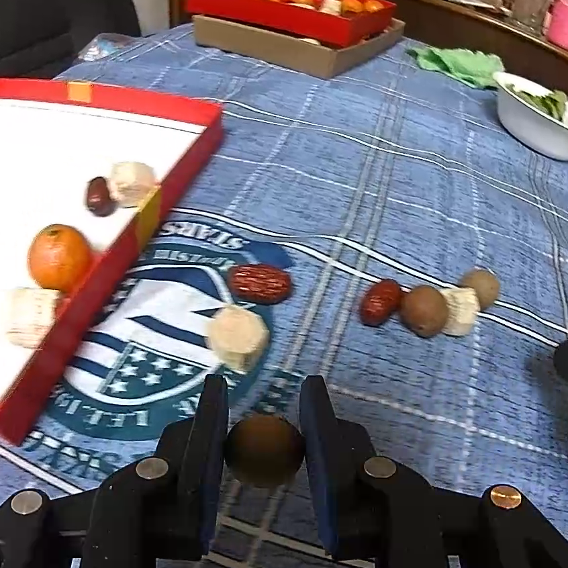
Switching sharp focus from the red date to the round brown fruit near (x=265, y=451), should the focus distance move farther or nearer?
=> nearer
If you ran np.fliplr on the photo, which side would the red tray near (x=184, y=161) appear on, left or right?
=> right
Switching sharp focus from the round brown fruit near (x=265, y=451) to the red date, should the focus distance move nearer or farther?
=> farther
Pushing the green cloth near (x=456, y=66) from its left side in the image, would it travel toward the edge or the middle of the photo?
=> the edge
